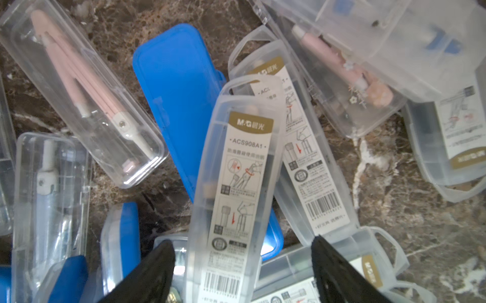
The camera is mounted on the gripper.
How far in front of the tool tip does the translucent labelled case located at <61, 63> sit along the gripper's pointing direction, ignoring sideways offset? 2.7 inches
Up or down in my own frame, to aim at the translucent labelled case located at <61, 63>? Up
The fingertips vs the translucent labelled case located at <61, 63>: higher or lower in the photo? Lower
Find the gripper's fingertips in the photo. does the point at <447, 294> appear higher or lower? Lower
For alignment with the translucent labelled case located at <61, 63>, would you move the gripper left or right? Left
